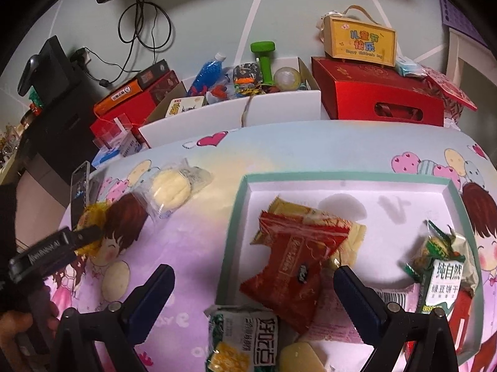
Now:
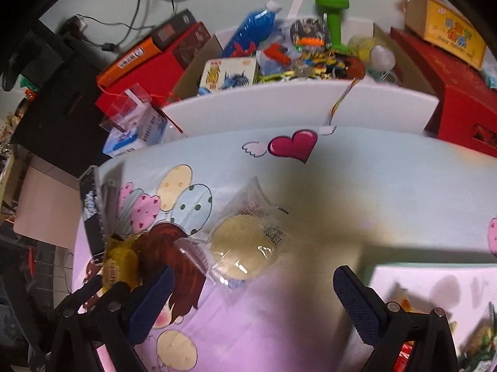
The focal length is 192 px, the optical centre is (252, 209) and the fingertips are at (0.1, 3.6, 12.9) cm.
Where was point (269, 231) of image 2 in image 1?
[188, 178]
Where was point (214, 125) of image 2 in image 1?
[170, 140]
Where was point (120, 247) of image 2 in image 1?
[95, 207]
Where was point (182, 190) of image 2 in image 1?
[143, 173]
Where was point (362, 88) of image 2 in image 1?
[259, 98]
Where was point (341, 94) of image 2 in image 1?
[245, 104]
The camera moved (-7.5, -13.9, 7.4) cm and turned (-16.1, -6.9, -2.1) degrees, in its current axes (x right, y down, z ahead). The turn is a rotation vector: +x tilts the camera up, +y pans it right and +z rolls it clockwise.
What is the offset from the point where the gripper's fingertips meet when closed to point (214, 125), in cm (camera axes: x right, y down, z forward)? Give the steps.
Match in image 1: (170, 140)
Lens distortion: too large to triangulate
Depth by eye ≈ 27.3 cm
Right of the camera ≈ -5.8 cm
Down from the camera ≈ -13.1 cm
Offset = (right, down, depth) - fingertips = (-5.8, -13.1, 27.3) - (0.1, 3.6, 12.9) = (-5.9, -16.7, 14.4) cm
Between the fingers? no
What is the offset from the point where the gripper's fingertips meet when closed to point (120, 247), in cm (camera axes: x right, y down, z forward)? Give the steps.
Match in image 1: (95, 207)
Lens distortion: too large to triangulate
Depth by eye ≈ 19.9 cm
Right of the camera ≈ -16.7 cm
Down from the camera ≈ 4.8 cm
Offset = (right, down, depth) - fingertips = (-16.7, 4.8, 19.9) - (0.1, 3.6, 12.9) = (-16.8, 1.2, 7.0) cm
Between the fingers? no
